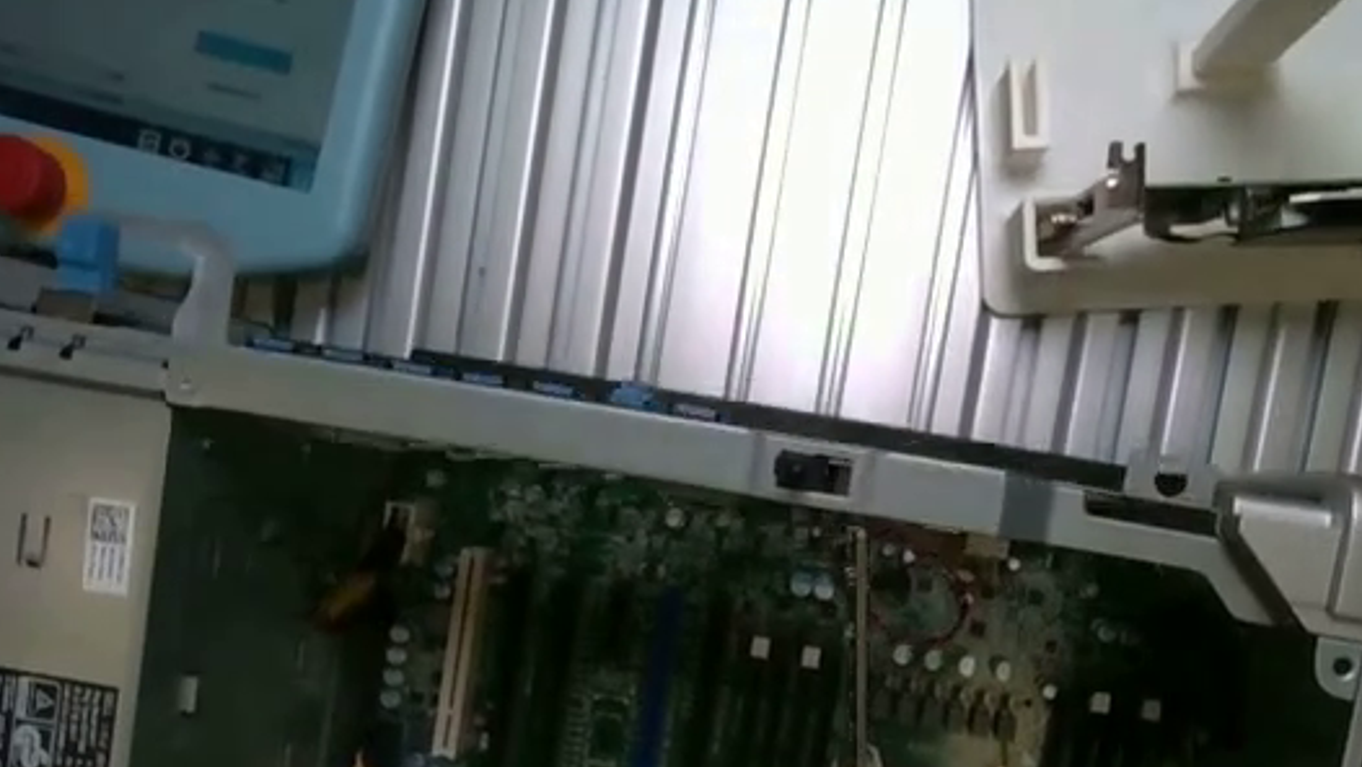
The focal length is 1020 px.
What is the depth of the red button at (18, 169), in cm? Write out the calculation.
True span ~ 3.2 cm
Edge pixels: (18, 136), (18, 218)
Span in the image = 218 - 136 = 82 px
Depth = focal length * true span / span in the image = 1020 * 3.2 / 82 = 39.8 cm
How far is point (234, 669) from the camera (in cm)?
32.5
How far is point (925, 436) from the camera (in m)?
0.418
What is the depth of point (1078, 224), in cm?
36.3
